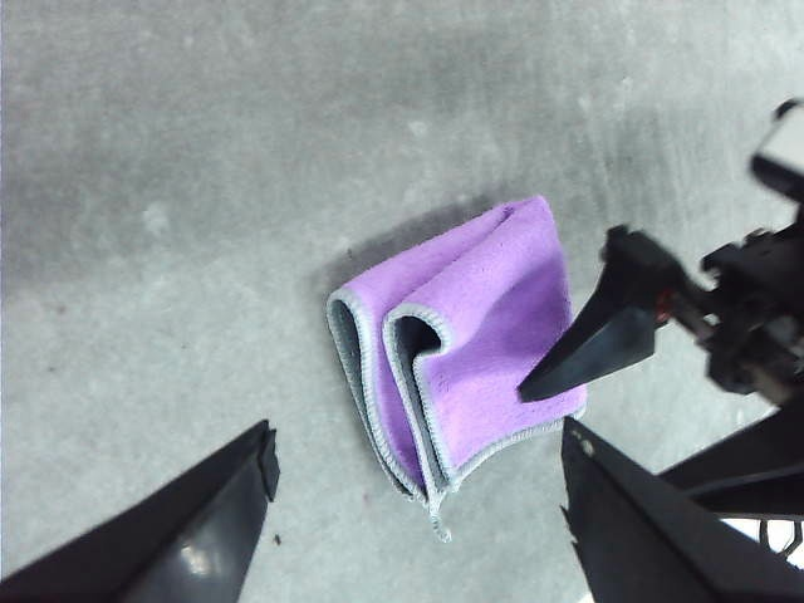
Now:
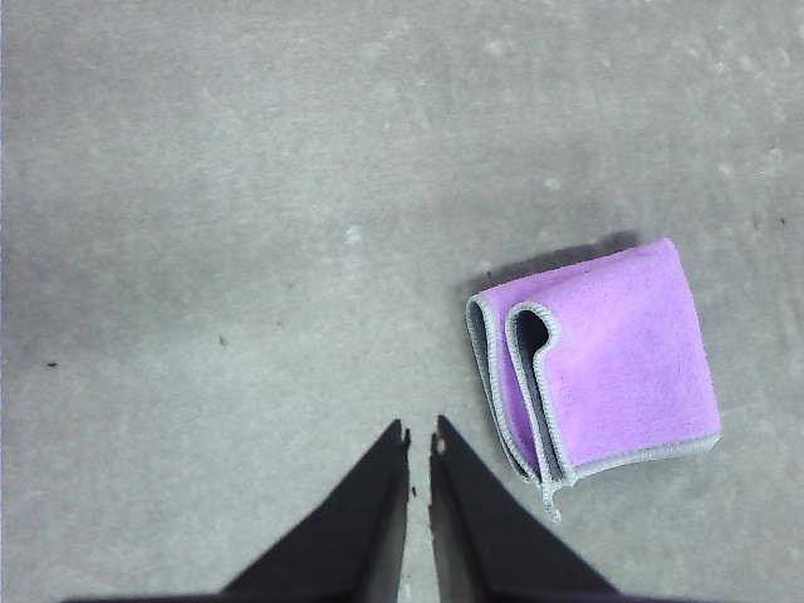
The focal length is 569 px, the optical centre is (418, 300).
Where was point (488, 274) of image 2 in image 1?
[348, 253]
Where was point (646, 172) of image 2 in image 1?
[513, 109]
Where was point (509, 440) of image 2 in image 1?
[388, 456]
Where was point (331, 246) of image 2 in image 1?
[121, 239]
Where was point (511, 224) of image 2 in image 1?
[373, 184]
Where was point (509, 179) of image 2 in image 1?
[366, 121]
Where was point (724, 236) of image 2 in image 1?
[581, 181]
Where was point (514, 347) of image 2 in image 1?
[393, 353]
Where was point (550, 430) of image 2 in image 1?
[432, 435]
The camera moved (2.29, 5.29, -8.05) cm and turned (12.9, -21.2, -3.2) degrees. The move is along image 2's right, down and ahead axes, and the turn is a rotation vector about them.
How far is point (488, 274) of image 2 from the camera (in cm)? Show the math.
Same point in image 1: (348, 253)
Lens distortion: small
Without the rotation = (348, 253) rotated by (-12.9, 21.2, 3.2) degrees = (562, 386)
Shift in y = 386 - 274 = 112 px
Pixels from centre = 386 - 300 = 86 px
Depth = (focal length · move down - pixels from centre · move ahead) / shift = (569 · 5.29 - 86 · (-8.05)) / 112 = (3010.01 - (-692.3)) / 112 = 3702.31 / 112 = 33.1 cm
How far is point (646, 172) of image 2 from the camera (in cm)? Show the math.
Same point in image 1: (513, 109)
Lens distortion: small
Without the rotation = (513, 109) rotated by (-12.9, 21.2, 3.2) degrees = (753, 240)
Shift in x = 753 - 646 = 107 px
Pixels from centre = 753 - 418 = 335 px
Depth = (focal length · move right - pixels from centre · move ahead) / shift = (569 · 2.29 - 335 · (-8.05)) / 107 = (1303.01 - (-2696.75)) / 107 = 3999.76 / 107 = 37.4 cm
